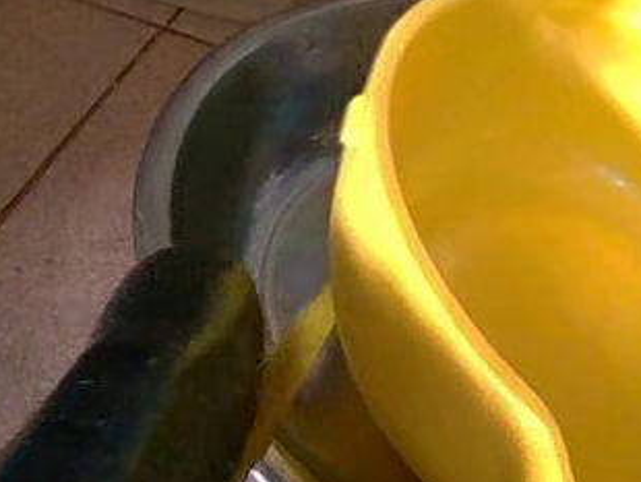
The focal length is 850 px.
**Question:** Where along the depth axis is the spot at pixel (245,147), counting from the camera? Roughly is fine. Say it as you would aloud.
**Answer:** one hundred ninety millimetres

**Question:** what depth is the yellow bowl at (621,323) at
Roughly is fine. Say it as you would aloud.
**Answer:** one hundred sixty-two millimetres

**Question:** Is the shallow steel dish at (238,158) more than 430 millimetres from where the picture was taken? Write 1 for yes and 0 for no.
**Answer:** 0

**Question:** distance from the shallow steel dish at (238,158) to the spot at pixel (249,454)? Roughly is fine. Say it as you would aloud.
**Answer:** one hundred millimetres

**Question:** Need to know the nearer one: the spot at pixel (573,298) or the spot at pixel (238,468).
**Answer:** the spot at pixel (238,468)

**Question:** Please tell me the depth of the spot at pixel (249,454) as seen from the camera. Roughly is fine. Say it as you would aloud.
**Answer:** ninety-six millimetres

**Question:** Depth estimate for the spot at pixel (377,274), please. Roughly is fine. Say it as you would aloud.
**Answer:** one hundred two millimetres

**Question:** Work out how far the spot at pixel (5,282) is from the camera's viewpoint. Roughly is fine. Say it as you would aloud.
**Answer:** one hundred seventy-five millimetres

